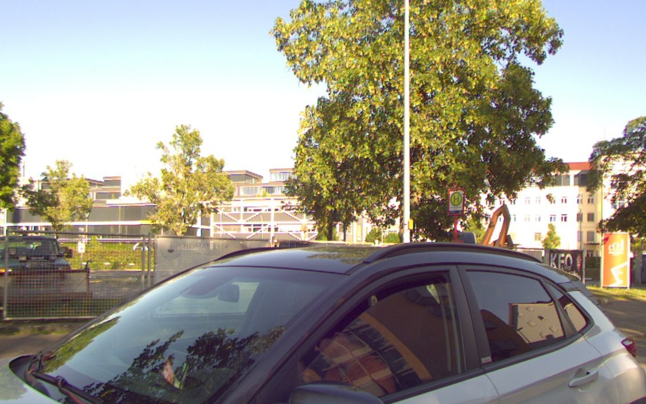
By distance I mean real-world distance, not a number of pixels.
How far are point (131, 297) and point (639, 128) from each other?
4675cm

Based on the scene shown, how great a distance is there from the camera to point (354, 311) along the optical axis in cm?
363

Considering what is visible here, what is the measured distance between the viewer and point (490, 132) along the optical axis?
15644mm

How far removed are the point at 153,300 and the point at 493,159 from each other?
17295 mm

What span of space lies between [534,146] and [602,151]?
27066 millimetres

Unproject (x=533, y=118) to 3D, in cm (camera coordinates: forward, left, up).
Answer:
(1554, -536, 203)

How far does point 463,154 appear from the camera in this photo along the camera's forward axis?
15823 mm

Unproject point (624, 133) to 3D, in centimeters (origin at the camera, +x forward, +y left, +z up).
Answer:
(4198, -2060, 438)

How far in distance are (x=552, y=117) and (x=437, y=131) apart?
9.61 feet

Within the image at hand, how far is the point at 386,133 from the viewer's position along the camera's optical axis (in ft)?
57.3

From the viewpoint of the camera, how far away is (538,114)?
52.8 ft

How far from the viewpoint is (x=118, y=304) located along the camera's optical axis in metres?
2.66

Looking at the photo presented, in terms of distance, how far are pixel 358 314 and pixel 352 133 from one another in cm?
1323

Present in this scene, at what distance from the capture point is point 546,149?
1754 cm

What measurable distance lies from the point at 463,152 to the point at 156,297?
14.2m

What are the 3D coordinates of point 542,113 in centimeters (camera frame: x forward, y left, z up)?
(1611, -581, 221)

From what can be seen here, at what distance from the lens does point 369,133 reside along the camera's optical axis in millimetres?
16721

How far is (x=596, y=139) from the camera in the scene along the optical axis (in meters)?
42.4
